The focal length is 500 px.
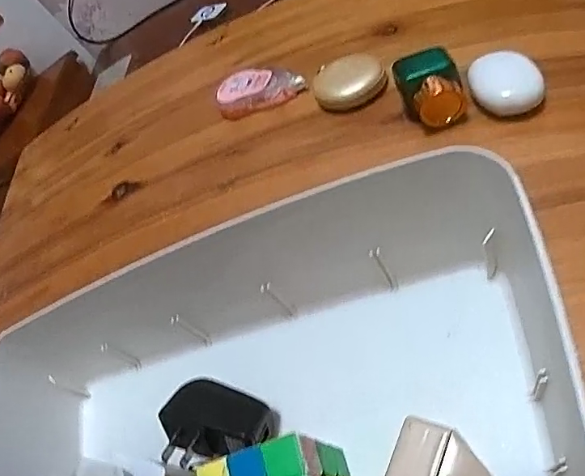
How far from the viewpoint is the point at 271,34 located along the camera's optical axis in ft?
1.487

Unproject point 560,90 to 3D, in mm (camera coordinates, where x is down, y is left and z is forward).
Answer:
(-108, -164, 287)

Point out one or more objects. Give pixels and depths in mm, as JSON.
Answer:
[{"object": "white bin", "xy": [536, 264], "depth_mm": 156}]

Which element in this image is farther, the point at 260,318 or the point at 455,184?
the point at 260,318

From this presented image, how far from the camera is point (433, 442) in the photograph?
188mm

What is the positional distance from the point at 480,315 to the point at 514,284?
0.076ft

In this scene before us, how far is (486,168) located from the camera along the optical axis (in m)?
0.182

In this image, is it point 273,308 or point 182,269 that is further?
point 273,308

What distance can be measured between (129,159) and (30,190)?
6.98 inches

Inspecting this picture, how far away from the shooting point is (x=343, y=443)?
0.228 metres

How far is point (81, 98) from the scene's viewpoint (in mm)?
1290

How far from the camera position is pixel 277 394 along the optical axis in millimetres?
258

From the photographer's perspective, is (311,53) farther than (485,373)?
Yes

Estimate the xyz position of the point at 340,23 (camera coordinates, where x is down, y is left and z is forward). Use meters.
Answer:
(-0.194, -0.031, 0.418)

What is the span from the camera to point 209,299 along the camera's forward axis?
26.1cm

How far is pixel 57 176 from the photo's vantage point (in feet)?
1.661

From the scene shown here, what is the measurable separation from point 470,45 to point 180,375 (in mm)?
302

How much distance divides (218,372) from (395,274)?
11.7cm
